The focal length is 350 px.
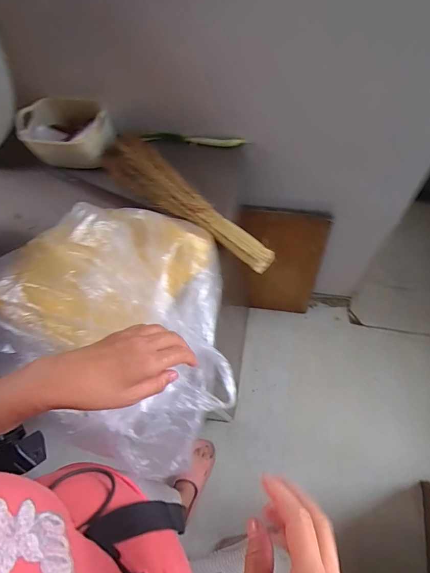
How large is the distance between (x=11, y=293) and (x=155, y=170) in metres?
0.292

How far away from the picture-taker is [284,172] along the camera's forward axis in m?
0.731

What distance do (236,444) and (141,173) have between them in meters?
0.926

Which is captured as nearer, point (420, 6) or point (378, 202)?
point (420, 6)

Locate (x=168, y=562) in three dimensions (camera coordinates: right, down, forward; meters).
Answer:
(-0.047, 0.286, 0.381)

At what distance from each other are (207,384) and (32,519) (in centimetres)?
24.5

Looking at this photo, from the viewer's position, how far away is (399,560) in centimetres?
97.0

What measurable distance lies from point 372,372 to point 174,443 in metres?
1.006

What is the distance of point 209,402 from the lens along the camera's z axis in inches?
17.62

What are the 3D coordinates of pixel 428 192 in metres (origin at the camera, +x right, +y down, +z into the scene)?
(0.818, -0.360, 1.246)

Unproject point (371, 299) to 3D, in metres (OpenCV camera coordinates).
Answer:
(0.613, 0.050, 1.312)

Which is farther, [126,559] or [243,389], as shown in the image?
[243,389]

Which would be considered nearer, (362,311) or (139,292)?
(139,292)

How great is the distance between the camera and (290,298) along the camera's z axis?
1.220 metres

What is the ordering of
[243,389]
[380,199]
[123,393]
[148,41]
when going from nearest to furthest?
[123,393] < [148,41] < [380,199] < [243,389]

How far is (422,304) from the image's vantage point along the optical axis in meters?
1.258

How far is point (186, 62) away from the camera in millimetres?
568

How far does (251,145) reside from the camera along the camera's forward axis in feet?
2.179

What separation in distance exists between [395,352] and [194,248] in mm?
1025

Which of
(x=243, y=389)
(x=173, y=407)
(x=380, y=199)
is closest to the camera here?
(x=173, y=407)

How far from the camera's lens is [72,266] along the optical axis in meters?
0.519

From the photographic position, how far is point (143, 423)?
439 mm

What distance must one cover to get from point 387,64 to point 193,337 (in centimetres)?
54.1
